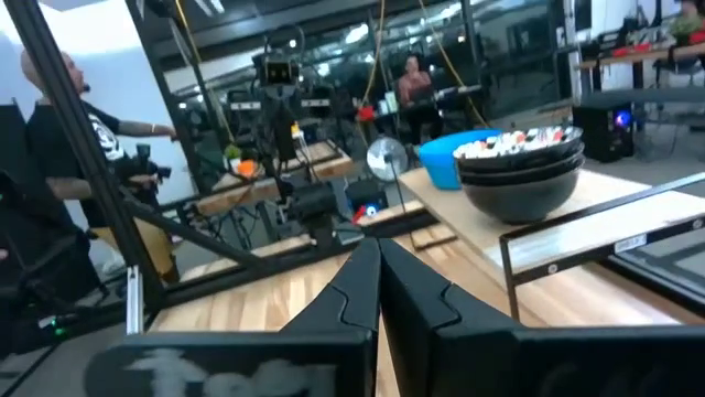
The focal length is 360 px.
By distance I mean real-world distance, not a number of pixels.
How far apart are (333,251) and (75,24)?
3.022m

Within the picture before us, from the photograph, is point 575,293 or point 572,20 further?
point 572,20

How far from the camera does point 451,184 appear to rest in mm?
510

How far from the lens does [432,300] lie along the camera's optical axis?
0.227 ft

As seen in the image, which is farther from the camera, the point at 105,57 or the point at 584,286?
the point at 105,57

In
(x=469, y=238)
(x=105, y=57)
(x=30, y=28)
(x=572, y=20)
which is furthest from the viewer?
(x=572, y=20)

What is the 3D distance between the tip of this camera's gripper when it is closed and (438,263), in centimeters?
54.3

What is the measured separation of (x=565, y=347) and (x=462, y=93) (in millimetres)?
4656

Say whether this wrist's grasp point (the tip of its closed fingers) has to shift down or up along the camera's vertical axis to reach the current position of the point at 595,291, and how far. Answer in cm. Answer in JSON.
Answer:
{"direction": "down", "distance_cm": 10.1}

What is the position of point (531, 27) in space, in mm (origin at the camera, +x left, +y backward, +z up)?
(-2015, -3986, 1912)

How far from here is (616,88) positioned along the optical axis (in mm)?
3421

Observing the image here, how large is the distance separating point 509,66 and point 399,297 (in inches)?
185.85

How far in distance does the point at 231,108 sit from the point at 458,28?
13.883 ft

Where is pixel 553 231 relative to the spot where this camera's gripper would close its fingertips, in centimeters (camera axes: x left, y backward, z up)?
(-17.8, -22.4, -1.2)

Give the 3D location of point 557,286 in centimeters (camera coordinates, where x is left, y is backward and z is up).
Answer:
(-28.0, -48.4, -11.9)

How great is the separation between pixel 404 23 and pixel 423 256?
408.0 cm

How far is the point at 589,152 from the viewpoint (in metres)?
3.300

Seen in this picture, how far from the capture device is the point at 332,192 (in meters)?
0.743

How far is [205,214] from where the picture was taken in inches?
68.40

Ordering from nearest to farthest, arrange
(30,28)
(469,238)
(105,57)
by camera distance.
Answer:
1. (469,238)
2. (30,28)
3. (105,57)

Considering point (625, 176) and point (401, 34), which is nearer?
point (625, 176)

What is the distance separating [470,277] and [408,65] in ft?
13.306

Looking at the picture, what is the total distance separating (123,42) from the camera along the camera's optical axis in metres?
2.659

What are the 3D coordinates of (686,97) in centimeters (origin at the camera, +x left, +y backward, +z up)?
(-253.8, -269.4, 75.9)

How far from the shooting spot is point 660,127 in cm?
321.3

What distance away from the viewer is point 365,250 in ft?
0.322

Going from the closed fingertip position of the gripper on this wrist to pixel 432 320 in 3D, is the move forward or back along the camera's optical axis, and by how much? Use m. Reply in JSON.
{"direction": "back", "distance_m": 0.044}
